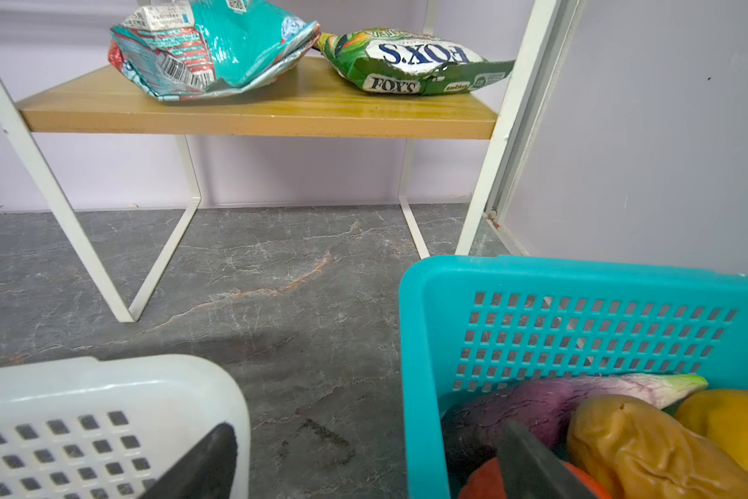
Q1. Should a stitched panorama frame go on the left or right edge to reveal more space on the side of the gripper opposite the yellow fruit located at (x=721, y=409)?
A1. left

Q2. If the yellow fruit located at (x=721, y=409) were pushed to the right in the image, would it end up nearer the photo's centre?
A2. no

